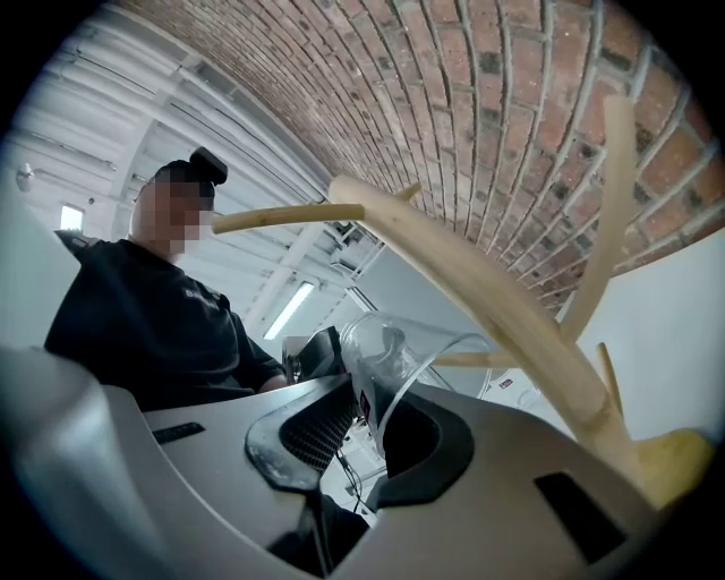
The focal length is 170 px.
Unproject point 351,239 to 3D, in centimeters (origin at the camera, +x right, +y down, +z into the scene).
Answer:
(-15.1, -75.3, 238.0)

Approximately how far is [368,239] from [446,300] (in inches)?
77.91

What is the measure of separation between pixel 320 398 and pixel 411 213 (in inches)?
3.91

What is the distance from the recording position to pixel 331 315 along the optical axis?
4156 millimetres

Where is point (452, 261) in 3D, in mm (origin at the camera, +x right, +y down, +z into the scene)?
(37, -13, 64)

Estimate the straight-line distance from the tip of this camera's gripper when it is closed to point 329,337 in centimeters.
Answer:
3.4

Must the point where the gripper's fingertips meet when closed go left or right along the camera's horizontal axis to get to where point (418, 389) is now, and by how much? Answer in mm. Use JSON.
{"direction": "right", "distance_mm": 37}

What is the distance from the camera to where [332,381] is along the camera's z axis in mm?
94

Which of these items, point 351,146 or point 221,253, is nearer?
point 351,146

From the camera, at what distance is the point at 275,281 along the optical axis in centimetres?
216.4

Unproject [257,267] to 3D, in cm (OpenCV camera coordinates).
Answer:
(-139.4, -32.6, 206.8)

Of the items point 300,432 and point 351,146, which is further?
point 351,146

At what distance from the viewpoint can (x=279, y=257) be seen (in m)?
2.202

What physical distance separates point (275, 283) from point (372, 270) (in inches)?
66.79

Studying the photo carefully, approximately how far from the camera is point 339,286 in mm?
3658

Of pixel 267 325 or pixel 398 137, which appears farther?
pixel 267 325

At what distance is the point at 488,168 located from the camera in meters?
0.306

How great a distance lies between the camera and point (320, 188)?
1.441 m

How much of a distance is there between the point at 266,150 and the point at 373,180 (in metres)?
0.842

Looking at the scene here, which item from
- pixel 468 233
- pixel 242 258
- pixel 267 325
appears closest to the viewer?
pixel 468 233

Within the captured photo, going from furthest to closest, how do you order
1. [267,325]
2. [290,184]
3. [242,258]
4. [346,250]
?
[267,325]
[346,250]
[242,258]
[290,184]

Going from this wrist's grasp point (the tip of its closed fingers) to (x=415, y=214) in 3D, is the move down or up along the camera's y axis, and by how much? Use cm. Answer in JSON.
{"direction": "up", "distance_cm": 8.9}

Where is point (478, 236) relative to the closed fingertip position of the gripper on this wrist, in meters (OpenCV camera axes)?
(0.481, -0.282, 0.496)

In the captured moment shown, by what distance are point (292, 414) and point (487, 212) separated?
654 mm

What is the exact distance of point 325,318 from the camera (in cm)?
419.4

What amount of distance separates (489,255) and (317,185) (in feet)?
4.861

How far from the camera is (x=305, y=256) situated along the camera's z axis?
8.105 ft
